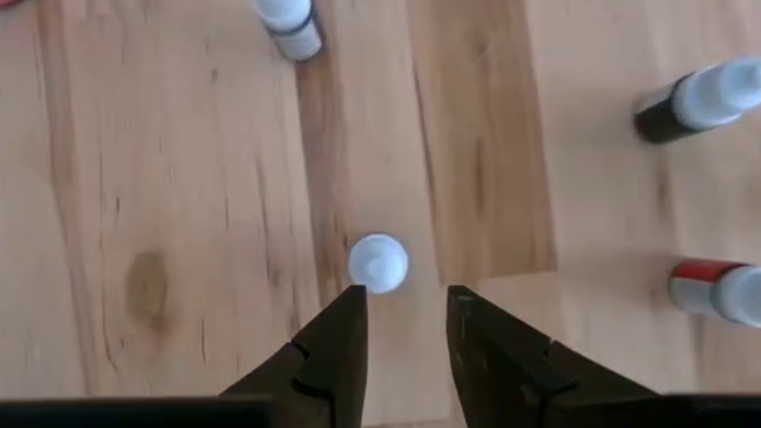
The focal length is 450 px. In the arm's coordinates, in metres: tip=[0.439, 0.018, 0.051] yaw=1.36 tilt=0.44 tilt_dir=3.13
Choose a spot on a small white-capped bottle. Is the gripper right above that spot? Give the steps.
Small white-capped bottle: at (378, 264)
Where the gripper would land: (411, 289)
Offset right in the picture ≈ -0.009 m
Offset up in the picture ≈ 0.010 m
Picture right, in the arm's axes = (cos(yaw), sin(yaw)) = (cos(1.36), sin(1.36)) = (0.209, 0.978)
Picture up, in the arm's axes = (-sin(yaw), cos(yaw)) = (-0.978, 0.209)
Move = offset right × picture right + offset up × picture up = -0.009 × (0.209, 0.978) + 0.010 × (-0.978, 0.209) = (-0.012, -0.007) m
Target = tip + move = (0.439, 0.018) + (-0.012, -0.007) = (0.427, 0.011) m
Distance to move = √((-0.012)² + (-0.007)²) = 0.014 m
Lined up (within 0.02 m)? 0.014 < 0.02, so yes
